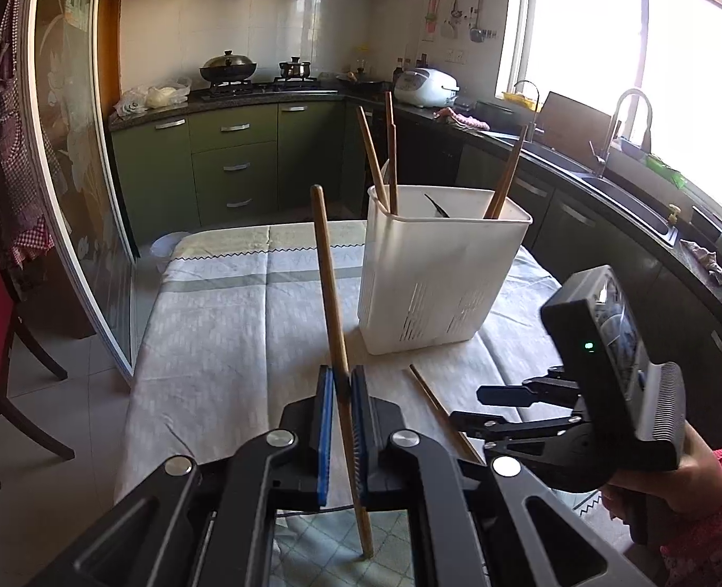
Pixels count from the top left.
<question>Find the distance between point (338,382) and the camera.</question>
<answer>Estimated at 4.9 inches.</answer>
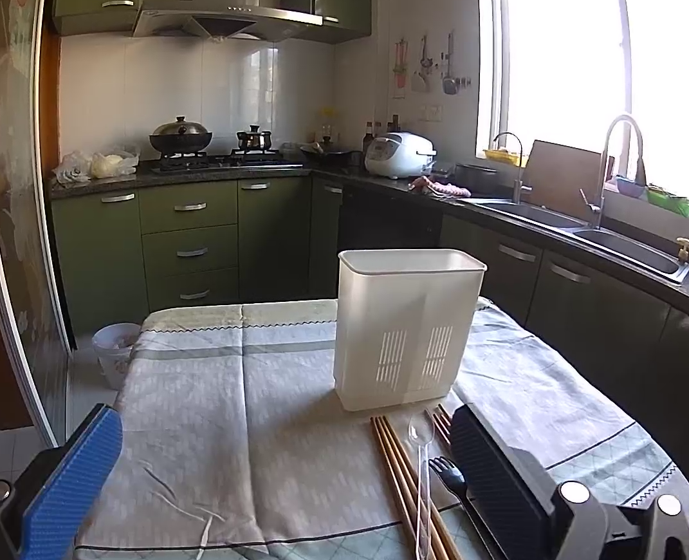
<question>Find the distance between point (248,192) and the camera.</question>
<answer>Estimated at 71.8 inches.</answer>
